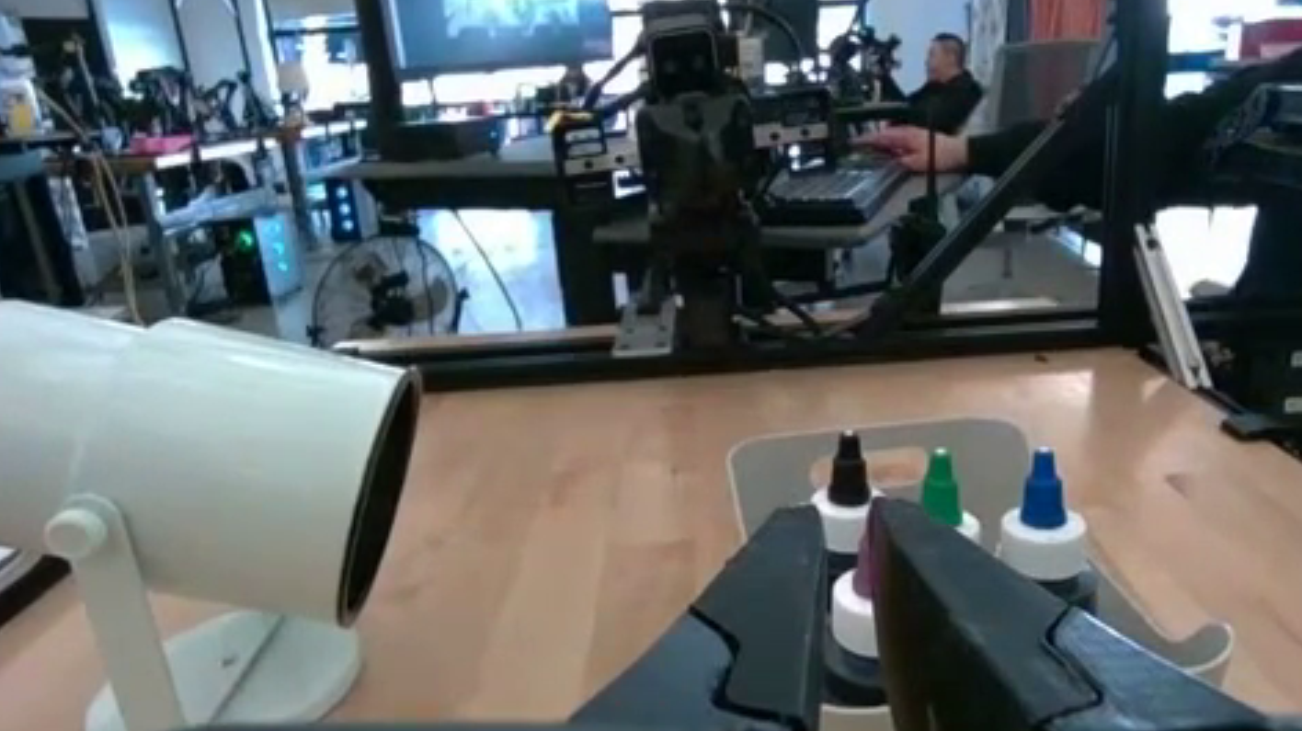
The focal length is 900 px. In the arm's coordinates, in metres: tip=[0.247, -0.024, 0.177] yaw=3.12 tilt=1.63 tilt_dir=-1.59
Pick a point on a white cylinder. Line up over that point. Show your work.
White cylinder: pixel (235, 431)
Going straight down, the gripper lands: below the image
Error right in the image ≈ -0.198 m
Error up in the image ≈ 0.196 m
Image right, in the arm's axes = (cos(yaw), sin(yaw)) = (cos(3.12), sin(3.12)) = (-1.000, 0.022)
Image up, in the arm's axes = (-sin(yaw), cos(yaw)) = (-0.022, -1.000)
Move = error right × image right + error up × image up = -0.198 × (-1.000, 0.022) + 0.196 × (-0.022, -1.000) = (0.194, -0.200) m
New position = tip + move = (0.247, -0.024) + (0.194, -0.200) = (0.441, -0.224) m
Distance to move = √(0.194² + (-0.200)²) = 0.279 m
Lined up to begin with (within 0.02 m)? 0.279 ≥ 0.02, so no
